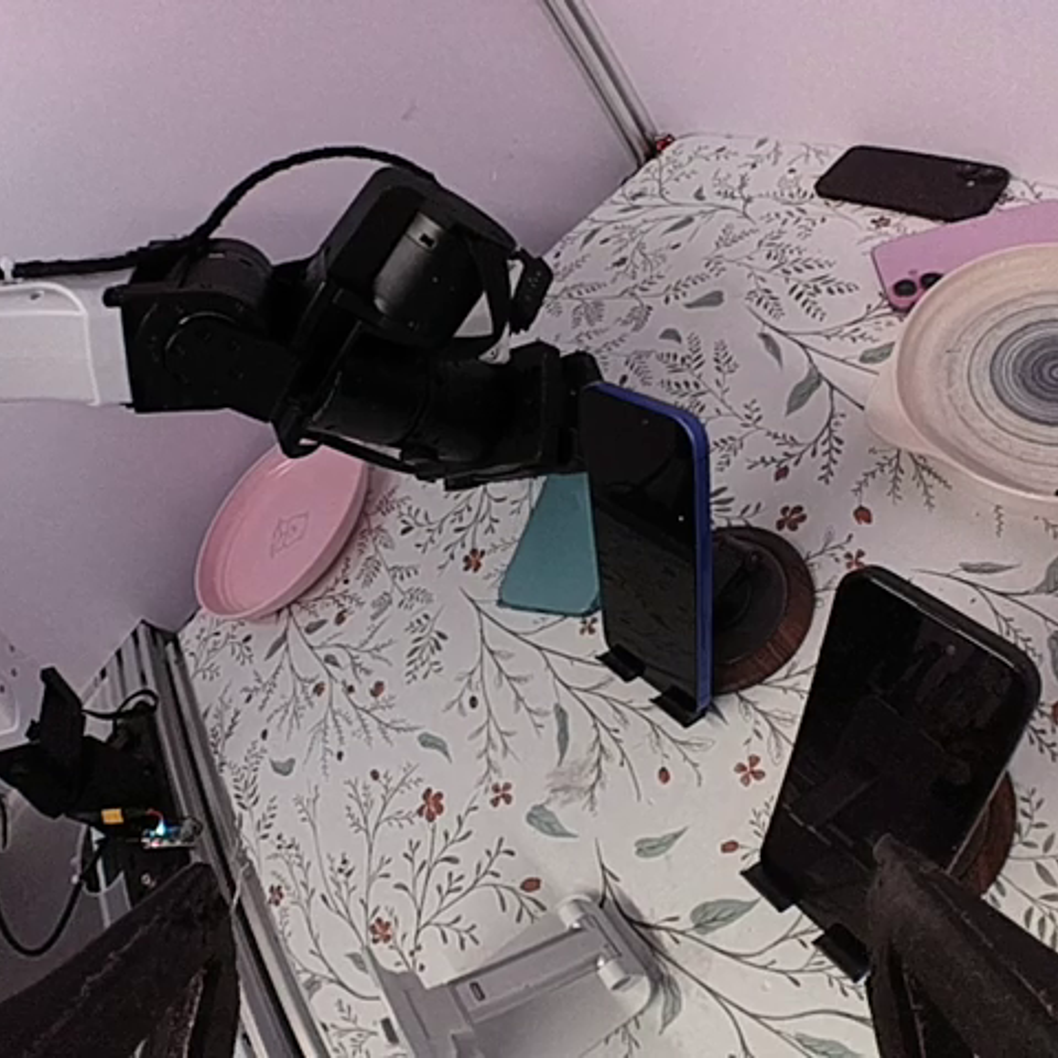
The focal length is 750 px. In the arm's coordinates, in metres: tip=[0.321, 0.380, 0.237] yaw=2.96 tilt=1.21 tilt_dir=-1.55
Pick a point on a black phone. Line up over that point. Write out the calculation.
Black phone: at (922, 699)
Going straight down, the gripper lands at: (834, 984)
Gap right in the picture: about 0.058 m
Gap up in the picture: about 0.066 m
Picture right, in the arm's axes = (cos(yaw), sin(yaw)) = (cos(2.96), sin(2.96)) = (-0.984, 0.181)
Picture up, in the arm's axes = (-sin(yaw), cos(yaw)) = (-0.181, -0.984)
Move = gap right * picture right + gap up * picture up = 0.058 * (-0.984, 0.181) + 0.066 * (-0.181, -0.984) = (-0.069, -0.054) m
Goal = tip + move = (0.321, 0.380) + (-0.069, -0.054) = (0.252, 0.326) m
Distance to move = sqrt((-0.069)^2 + (-0.054)^2) = 0.088 m
Already lined up (within 0.02 m)? 0.088 >= 0.02, so no
